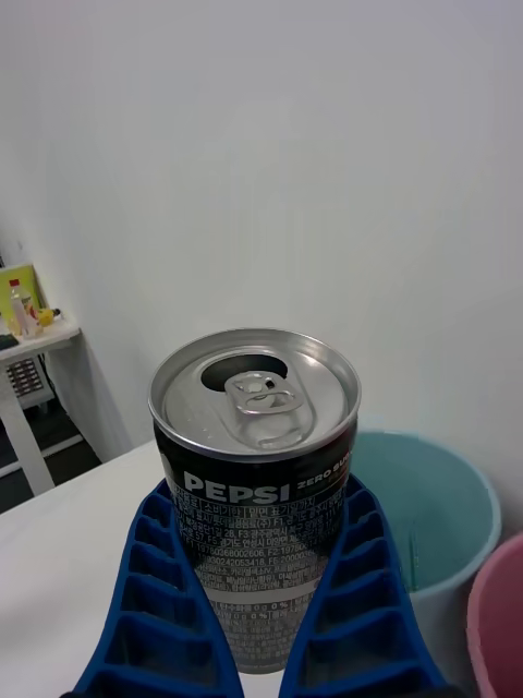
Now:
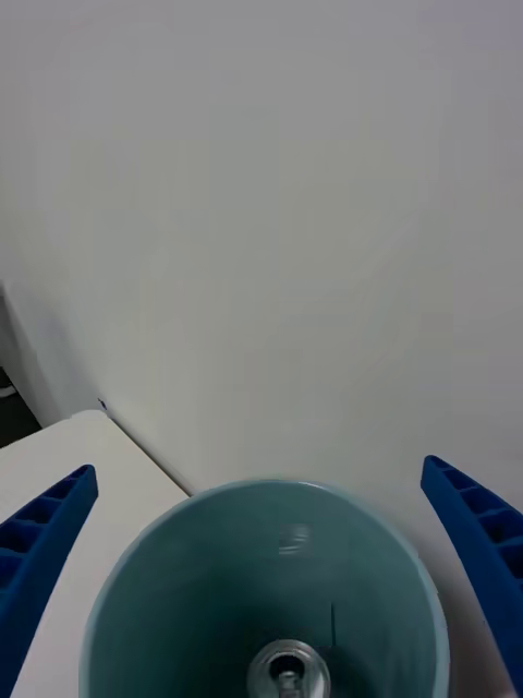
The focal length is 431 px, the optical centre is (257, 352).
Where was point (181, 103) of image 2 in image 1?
[274, 166]
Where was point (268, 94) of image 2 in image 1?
[342, 155]
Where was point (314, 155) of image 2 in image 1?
[377, 191]
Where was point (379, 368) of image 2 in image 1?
[434, 333]
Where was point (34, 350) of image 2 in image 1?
[112, 390]
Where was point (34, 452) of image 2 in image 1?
[128, 466]
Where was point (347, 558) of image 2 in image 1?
[420, 490]
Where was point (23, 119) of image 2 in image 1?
[130, 190]
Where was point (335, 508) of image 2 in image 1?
[408, 448]
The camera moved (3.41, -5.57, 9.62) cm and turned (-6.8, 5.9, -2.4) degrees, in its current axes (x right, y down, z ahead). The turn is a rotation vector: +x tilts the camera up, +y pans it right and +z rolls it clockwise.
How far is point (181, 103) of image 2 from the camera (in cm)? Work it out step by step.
In image 1: (274, 166)
Lens distortion: small
Without the rotation = (274, 166) rotated by (6.8, -5.9, 2.4) degrees = (239, 102)
Shift in x = 239 - 181 = 58 px
Pixels from centre = 239 - 257 = -18 px
Depth = (focal length * move right - pixels from centre * move ahead) / shift = (431 * 3.41 - (-18) * 9.62) / 58 = (1469.71 - (-173.16)) / 58 = 1642.87 / 58 = 28.3 cm
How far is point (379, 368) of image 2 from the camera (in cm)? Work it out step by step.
In image 1: (434, 333)
Lens distortion: small
Without the rotation = (434, 333) rotated by (6.8, -5.9, 2.4) degrees = (387, 289)
Shift in y = 289 - 368 = -79 px
Pixels from centre = 289 - 352 = -63 px
Depth = (focal length * move down - pixels from centre * move ahead) / shift = (431 * (-5.57) - (-63) * 9.62) / (-79) = (-2400.67 - (-606.06)) / (-79) = -1794.61 / (-79) = 22.7 cm
